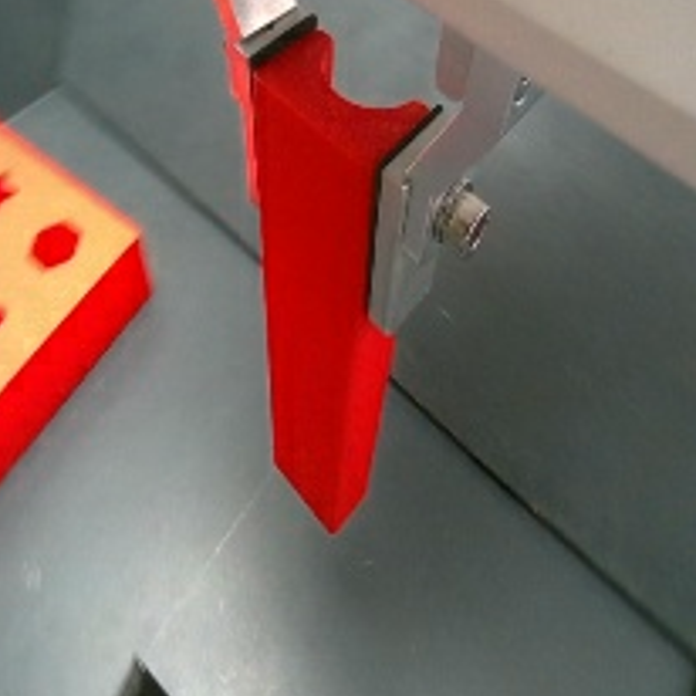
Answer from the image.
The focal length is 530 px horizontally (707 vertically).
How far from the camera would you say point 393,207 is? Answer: 4.5 in.
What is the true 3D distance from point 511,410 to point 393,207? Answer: 10.2 in.
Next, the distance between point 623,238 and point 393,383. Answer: 6.4 in.
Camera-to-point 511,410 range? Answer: 13.8 in.
